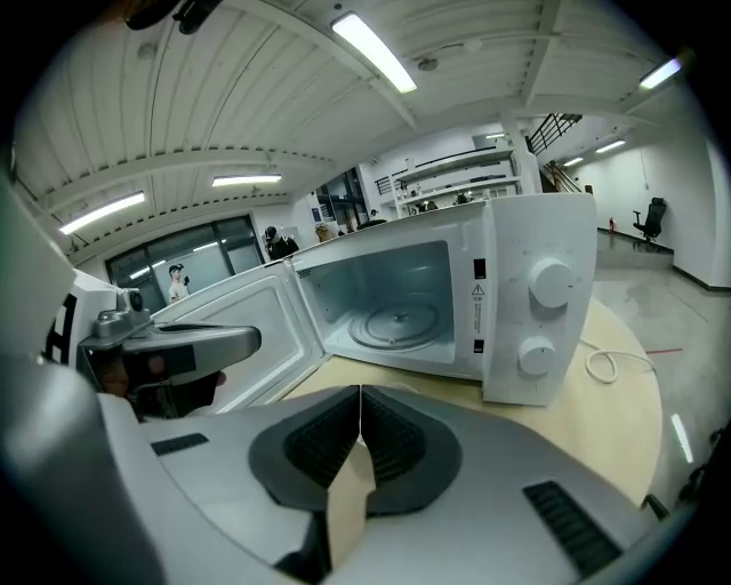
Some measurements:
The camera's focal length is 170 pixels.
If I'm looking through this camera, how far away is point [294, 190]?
Approx. 154.9 inches.

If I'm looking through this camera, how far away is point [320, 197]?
Approx. 198.8 inches.

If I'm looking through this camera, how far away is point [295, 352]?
Approx. 14.0 inches.

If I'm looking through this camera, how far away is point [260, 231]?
Approx. 150.5 inches.

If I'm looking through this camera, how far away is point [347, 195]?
Approx. 208.9 inches.

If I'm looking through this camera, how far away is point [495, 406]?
Approx. 7.3 inches.

